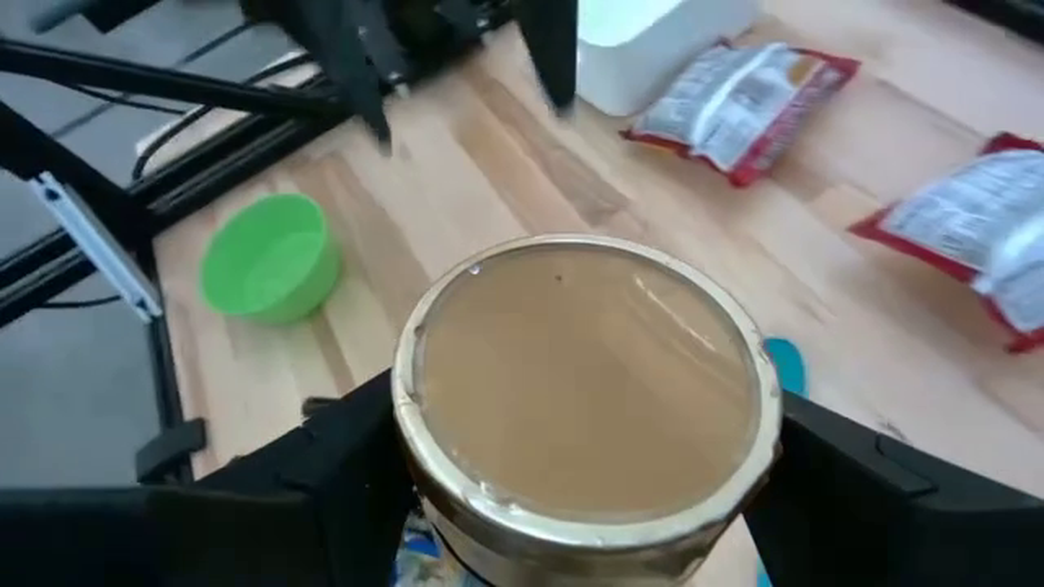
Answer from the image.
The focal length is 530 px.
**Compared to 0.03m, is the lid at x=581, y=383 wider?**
Yes

